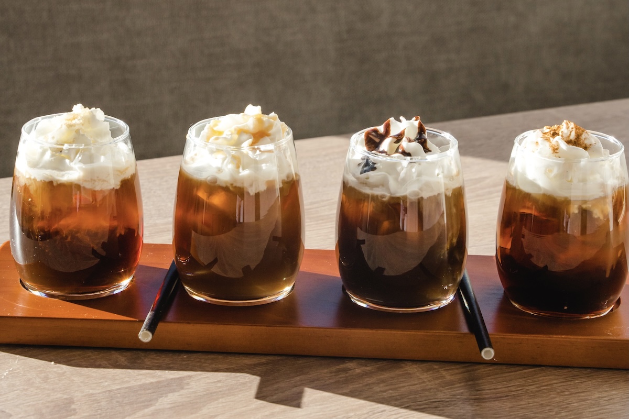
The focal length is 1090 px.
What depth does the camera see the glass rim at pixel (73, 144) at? 56.2 cm
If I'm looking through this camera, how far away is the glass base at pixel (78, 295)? 59.0 cm
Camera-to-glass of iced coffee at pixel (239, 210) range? 56.0 cm
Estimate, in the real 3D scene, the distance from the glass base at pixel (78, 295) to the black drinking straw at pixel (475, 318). 21.3 cm
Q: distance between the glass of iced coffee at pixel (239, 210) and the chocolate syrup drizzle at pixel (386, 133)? 8.7 cm
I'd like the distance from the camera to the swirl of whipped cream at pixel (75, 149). 56.4 cm
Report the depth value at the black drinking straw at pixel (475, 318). 56.2 cm
